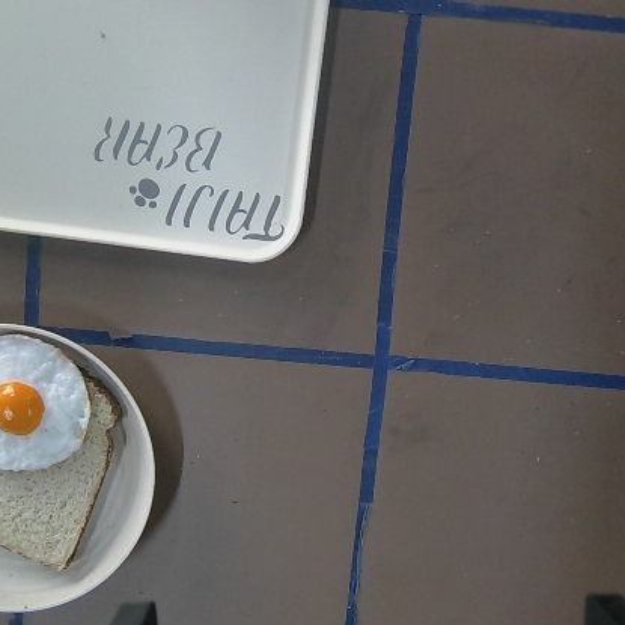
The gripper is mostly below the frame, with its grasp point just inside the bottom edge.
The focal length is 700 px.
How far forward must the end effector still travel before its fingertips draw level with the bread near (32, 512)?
Around 31.4cm forward.
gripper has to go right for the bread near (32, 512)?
No
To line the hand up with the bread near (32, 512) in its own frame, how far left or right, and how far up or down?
It's 20.8cm left and 7.5cm down.
